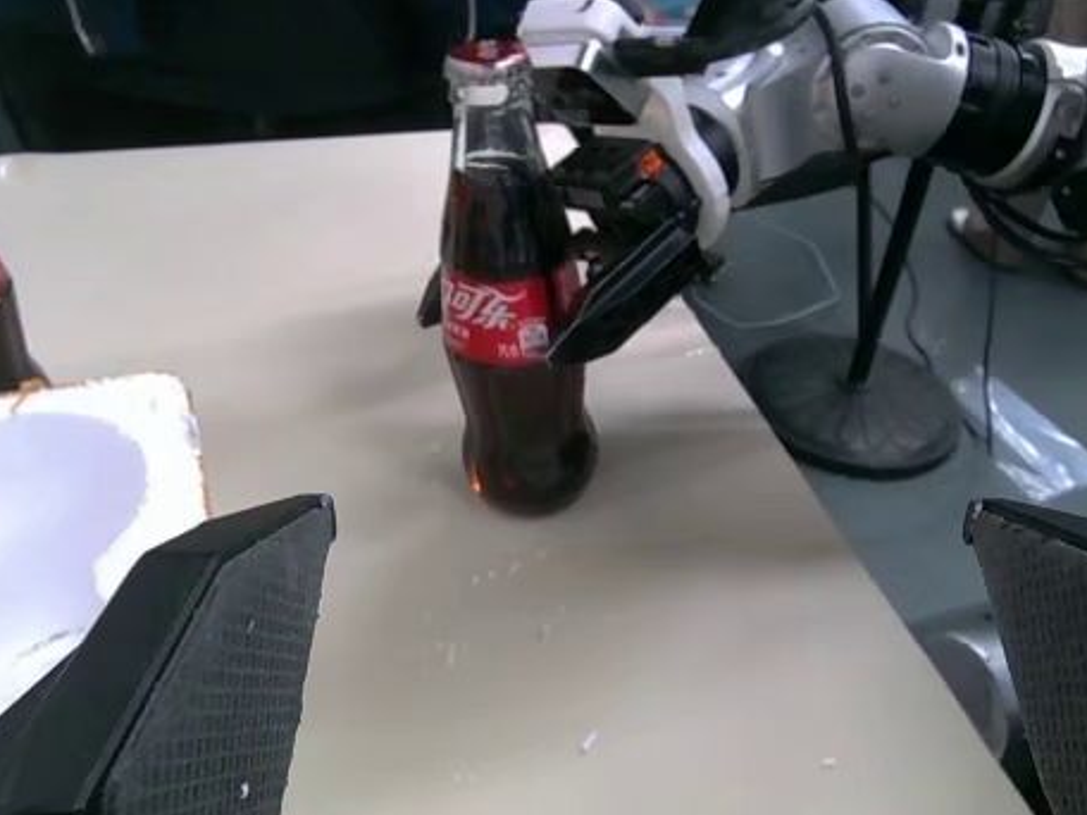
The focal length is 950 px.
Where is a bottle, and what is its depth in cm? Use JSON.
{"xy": [508, 268], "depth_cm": 32.6}
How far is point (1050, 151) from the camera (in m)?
0.41
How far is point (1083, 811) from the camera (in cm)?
8.1
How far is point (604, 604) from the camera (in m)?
0.36
